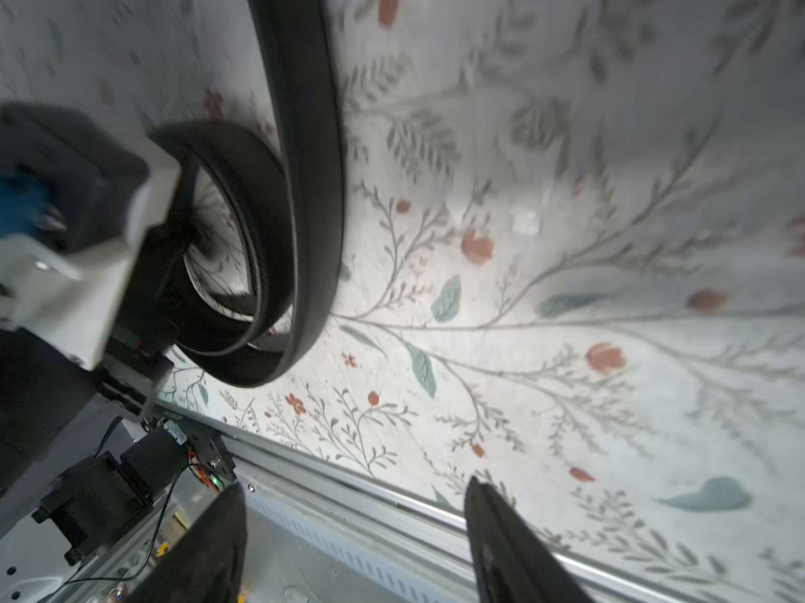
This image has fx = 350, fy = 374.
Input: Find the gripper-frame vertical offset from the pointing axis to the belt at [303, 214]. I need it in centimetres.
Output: Target offset 5.6 cm up.
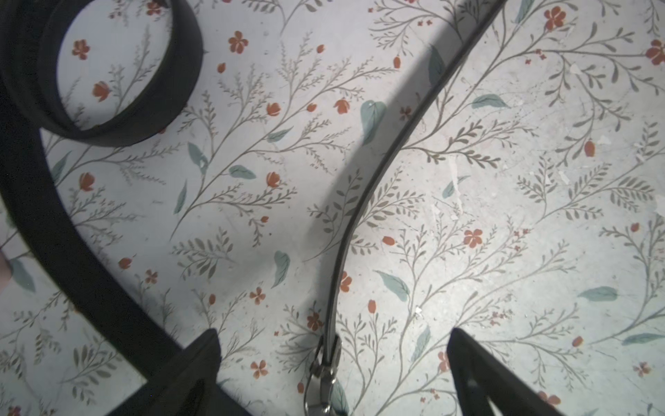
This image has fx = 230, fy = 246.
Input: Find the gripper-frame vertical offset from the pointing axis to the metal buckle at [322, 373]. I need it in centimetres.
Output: Target offset 8.3 cm down.
